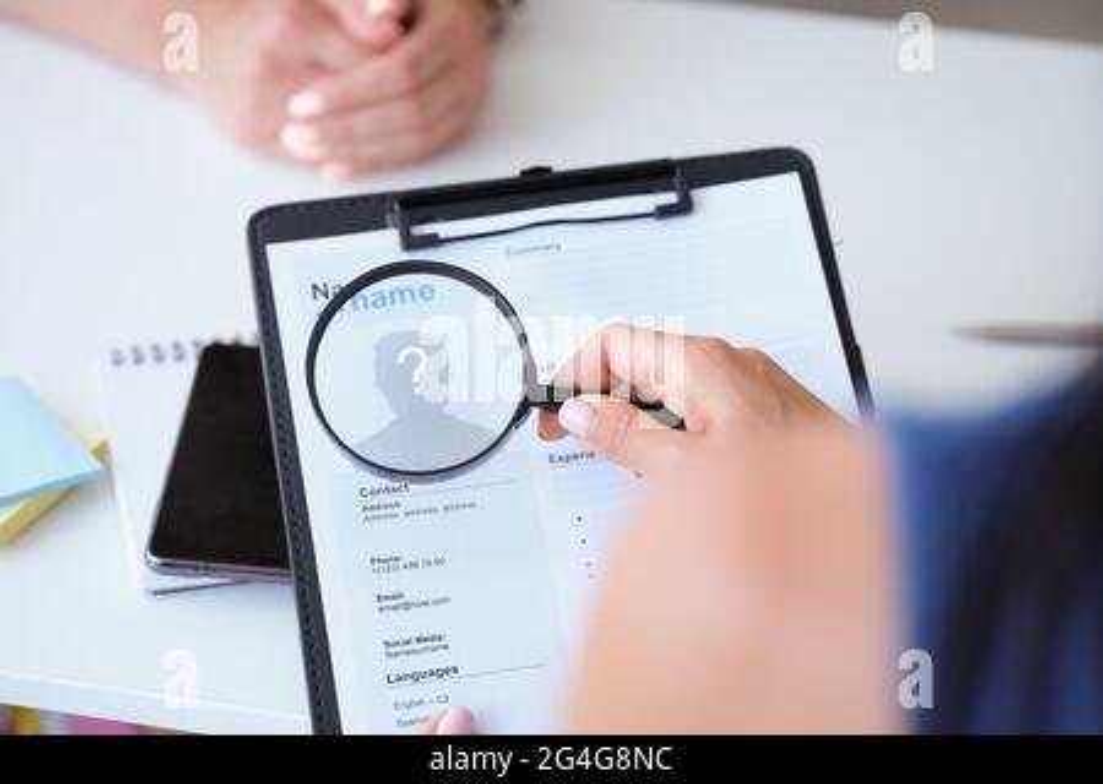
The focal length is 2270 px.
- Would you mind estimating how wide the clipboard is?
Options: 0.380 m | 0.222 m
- 0.222 m
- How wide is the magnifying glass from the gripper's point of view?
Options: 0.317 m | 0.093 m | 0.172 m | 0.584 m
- 0.093 m
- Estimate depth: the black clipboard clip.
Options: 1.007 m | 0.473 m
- 1.007 m
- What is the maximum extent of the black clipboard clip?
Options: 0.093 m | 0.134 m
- 0.134 m
